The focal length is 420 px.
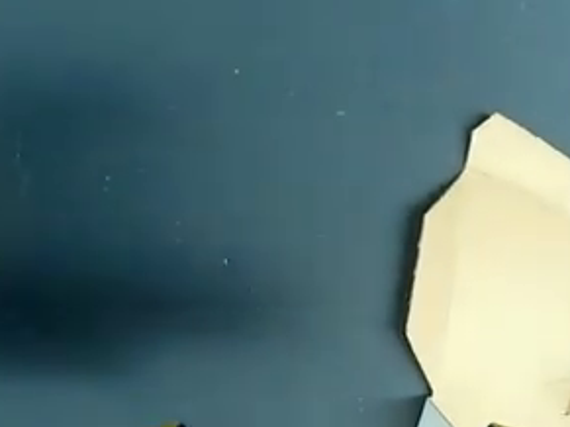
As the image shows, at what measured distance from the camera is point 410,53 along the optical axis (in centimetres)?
22.0

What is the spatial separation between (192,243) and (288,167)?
0.183 ft

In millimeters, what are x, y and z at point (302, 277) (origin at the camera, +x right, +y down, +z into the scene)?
(8, 30, 192)

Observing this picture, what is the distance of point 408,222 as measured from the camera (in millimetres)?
215

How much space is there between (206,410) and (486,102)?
24.6 cm

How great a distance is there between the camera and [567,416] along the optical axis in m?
0.282

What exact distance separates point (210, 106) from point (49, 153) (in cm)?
7.3

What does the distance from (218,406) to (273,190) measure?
0.103 meters

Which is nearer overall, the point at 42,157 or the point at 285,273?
the point at 42,157

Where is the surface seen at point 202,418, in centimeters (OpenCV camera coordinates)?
(-4.0, 9.2, 17.1)

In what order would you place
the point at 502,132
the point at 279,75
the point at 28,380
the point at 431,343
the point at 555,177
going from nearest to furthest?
1. the point at 28,380
2. the point at 279,75
3. the point at 431,343
4. the point at 502,132
5. the point at 555,177

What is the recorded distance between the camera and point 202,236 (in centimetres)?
17.6

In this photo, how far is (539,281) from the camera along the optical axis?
0.259m

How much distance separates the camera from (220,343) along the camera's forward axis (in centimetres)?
17.7

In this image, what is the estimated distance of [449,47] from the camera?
0.760 ft

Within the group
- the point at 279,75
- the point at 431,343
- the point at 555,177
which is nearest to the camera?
the point at 279,75

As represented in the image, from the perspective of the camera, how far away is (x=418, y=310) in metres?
0.211

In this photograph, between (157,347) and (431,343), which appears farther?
(431,343)

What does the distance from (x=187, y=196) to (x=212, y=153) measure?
22 millimetres

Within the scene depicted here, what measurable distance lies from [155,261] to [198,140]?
5.5 centimetres

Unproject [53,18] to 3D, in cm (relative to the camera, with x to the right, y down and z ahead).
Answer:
(-10.7, -9.4, 15.3)

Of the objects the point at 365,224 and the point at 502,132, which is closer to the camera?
the point at 365,224

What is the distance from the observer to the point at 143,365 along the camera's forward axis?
0.163 meters
